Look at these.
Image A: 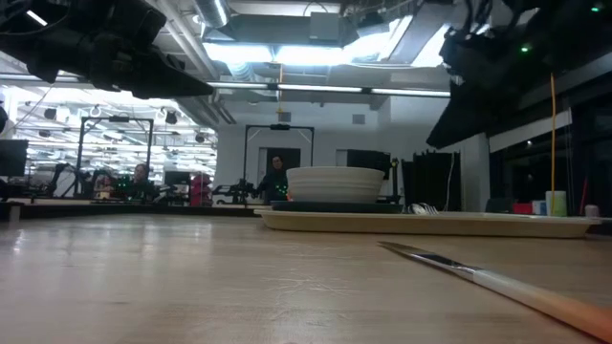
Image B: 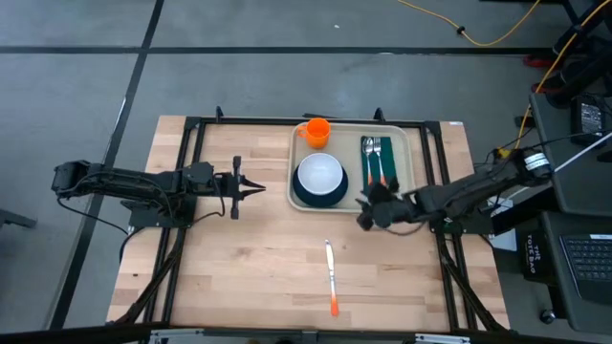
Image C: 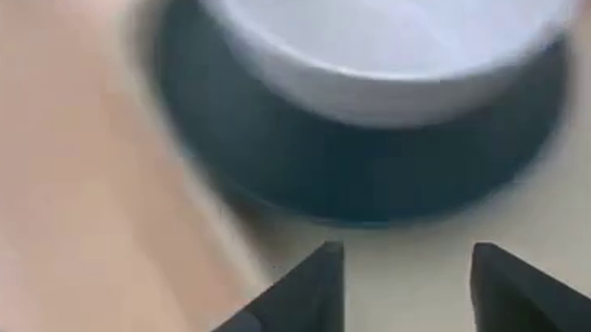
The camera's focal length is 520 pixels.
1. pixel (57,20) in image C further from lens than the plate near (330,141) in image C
yes
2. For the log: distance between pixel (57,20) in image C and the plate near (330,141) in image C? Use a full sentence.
The straight-line distance between pixel (57,20) in image C and the plate near (330,141) in image C is 7.1 inches.
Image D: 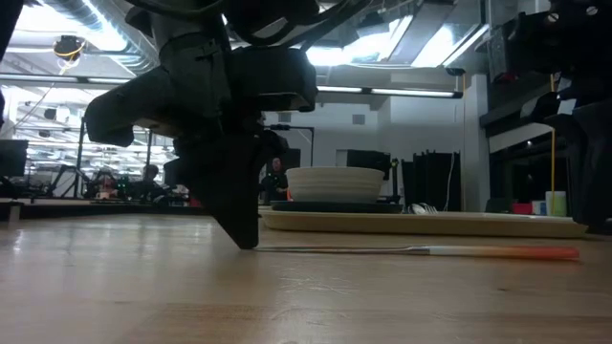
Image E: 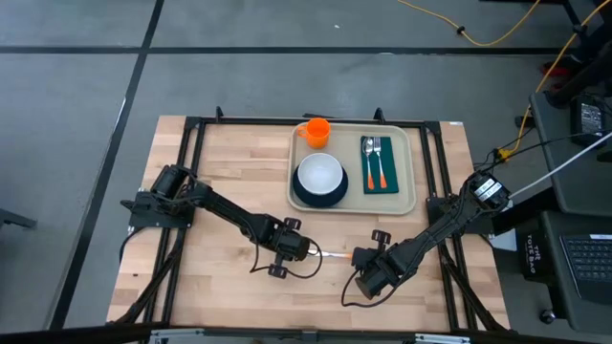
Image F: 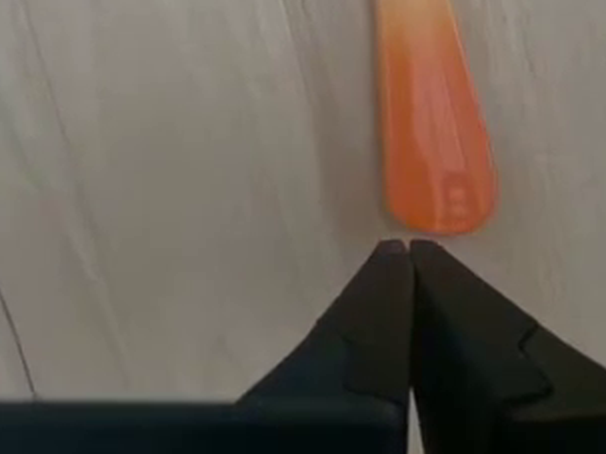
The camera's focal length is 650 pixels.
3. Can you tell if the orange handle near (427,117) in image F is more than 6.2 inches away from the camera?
no
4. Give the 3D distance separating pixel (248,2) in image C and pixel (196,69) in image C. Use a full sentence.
Measured point to point, pixel (248,2) in image C and pixel (196,69) in image C are 1.8 inches apart.
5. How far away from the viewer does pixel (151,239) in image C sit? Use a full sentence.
The depth of pixel (151,239) in image C is 9.1 inches.
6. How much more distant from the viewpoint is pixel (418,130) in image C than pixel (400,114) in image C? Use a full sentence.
Pixel (418,130) in image C is farther from the camera than pixel (400,114) in image C by 1.2 inches.
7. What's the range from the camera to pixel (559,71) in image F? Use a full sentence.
From the lens, pixel (559,71) in image F is about 4.6 inches away.
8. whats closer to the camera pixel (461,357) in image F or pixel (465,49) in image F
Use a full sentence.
In the comparison between pixel (461,357) in image F and pixel (465,49) in image F, the closer to the camera is pixel (461,357) in image F.
